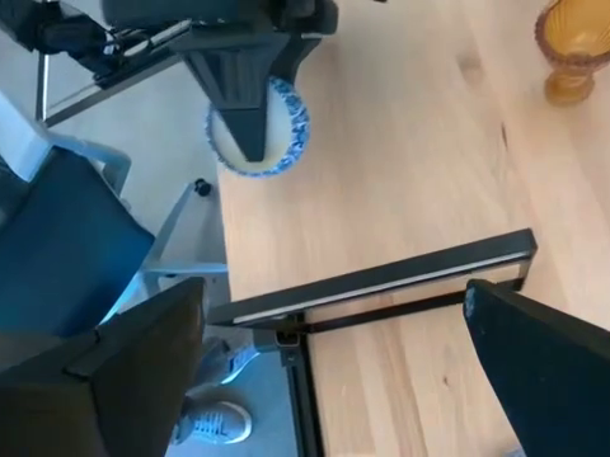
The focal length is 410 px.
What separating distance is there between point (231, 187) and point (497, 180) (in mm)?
248

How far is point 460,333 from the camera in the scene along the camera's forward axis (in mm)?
372

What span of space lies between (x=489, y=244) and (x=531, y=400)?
0.142 metres

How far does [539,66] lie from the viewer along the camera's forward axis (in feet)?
1.303

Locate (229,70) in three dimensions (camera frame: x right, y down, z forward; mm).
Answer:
(-41, -85, 221)

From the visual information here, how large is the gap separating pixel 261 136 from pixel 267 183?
0.249 feet

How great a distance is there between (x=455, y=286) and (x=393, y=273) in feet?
0.590

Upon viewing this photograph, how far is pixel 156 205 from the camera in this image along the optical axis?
65.48 inches

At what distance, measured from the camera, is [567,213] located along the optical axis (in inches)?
14.14

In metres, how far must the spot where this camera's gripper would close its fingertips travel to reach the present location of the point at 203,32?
0.156

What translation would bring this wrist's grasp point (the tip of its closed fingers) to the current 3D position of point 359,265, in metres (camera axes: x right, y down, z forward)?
(0.026, 0.006, 0.162)

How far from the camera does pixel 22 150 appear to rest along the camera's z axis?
2.614 feet

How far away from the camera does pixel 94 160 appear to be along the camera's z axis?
3.633 ft

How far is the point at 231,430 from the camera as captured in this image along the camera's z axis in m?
1.259

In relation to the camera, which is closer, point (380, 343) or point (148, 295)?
point (380, 343)

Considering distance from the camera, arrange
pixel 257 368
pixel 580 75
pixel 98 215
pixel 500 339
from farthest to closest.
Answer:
pixel 257 368 > pixel 98 215 > pixel 580 75 > pixel 500 339

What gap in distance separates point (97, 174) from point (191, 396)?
0.760 meters

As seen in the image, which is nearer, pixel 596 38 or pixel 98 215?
pixel 596 38

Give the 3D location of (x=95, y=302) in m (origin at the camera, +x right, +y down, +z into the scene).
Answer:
(-0.524, 0.186, 1.026)

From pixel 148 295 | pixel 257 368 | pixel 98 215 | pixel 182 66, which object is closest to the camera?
pixel 98 215

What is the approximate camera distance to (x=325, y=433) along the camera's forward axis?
40.1 cm

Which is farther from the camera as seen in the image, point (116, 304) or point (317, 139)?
point (116, 304)

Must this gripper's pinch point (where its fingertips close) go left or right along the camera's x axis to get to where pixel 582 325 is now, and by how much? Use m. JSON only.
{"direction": "right", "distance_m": 0.043}

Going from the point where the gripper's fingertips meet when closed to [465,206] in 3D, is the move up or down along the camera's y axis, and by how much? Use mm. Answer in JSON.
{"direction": "up", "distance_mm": 32}

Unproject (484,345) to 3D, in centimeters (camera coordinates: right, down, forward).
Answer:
(4.3, 2.8, 9.8)

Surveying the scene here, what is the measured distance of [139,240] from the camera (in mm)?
1011

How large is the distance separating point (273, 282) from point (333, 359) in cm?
16.1
